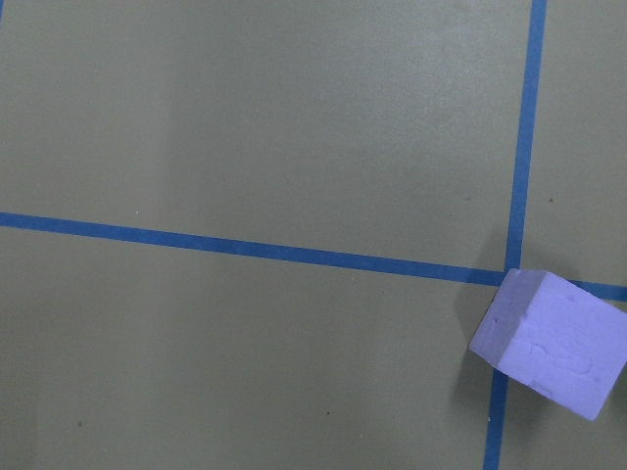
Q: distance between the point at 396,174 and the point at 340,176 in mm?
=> My estimate is 39 mm.
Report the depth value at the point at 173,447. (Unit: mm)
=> It's roughly 313 mm from the lens.
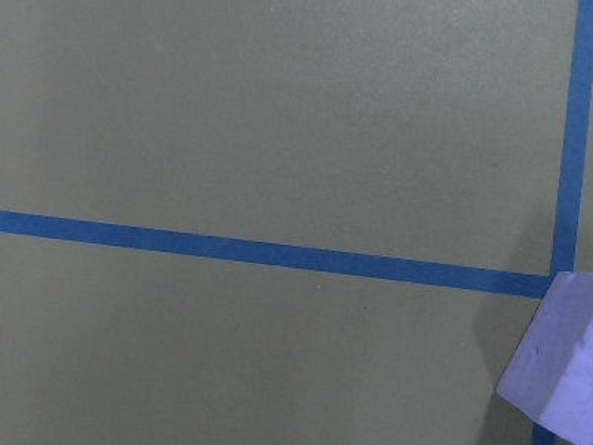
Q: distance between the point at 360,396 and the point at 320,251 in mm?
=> My estimate is 67 mm.
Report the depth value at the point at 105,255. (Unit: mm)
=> It's roughly 314 mm from the lens.
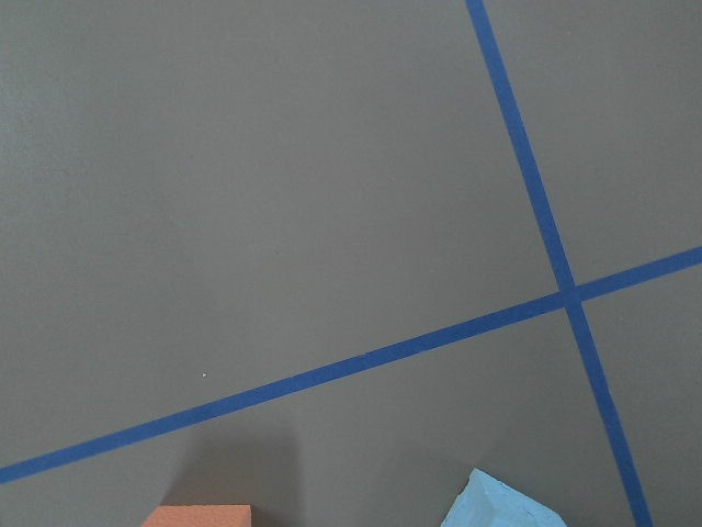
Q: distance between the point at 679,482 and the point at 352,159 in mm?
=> My estimate is 283 mm.
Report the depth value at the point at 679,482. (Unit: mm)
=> It's roughly 311 mm from the lens.
